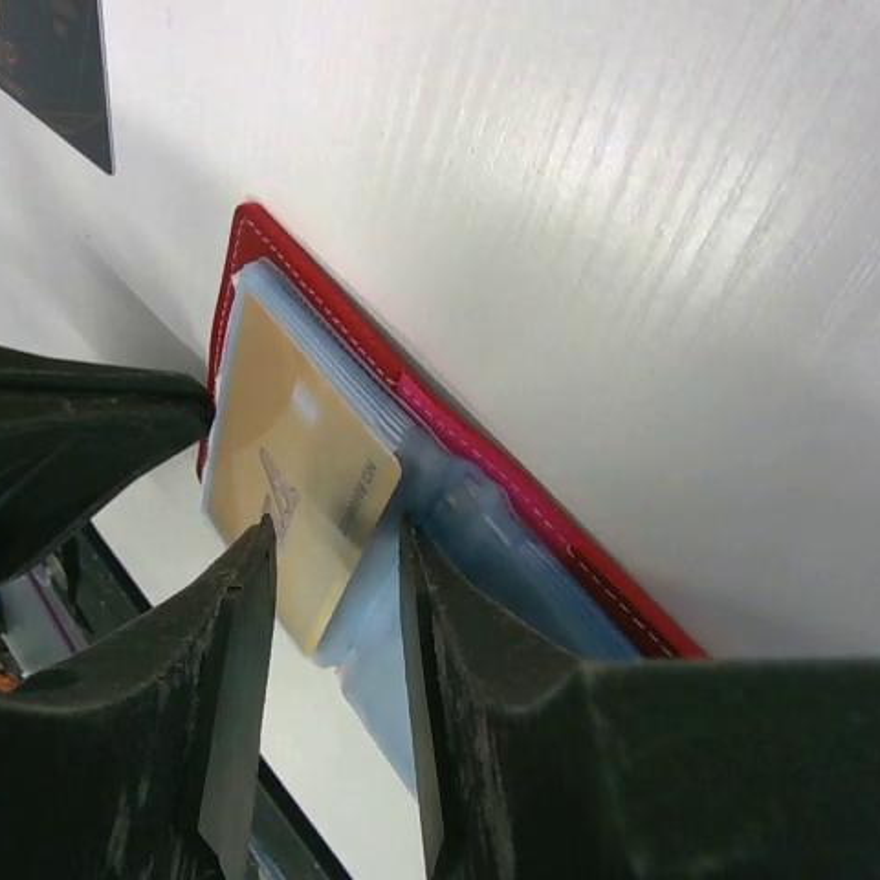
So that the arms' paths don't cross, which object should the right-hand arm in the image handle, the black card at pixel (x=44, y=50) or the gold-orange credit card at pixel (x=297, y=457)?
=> The gold-orange credit card
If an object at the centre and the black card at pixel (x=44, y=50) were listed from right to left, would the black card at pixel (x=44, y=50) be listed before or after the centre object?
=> After
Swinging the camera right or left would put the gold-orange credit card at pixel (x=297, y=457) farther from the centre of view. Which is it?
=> Right
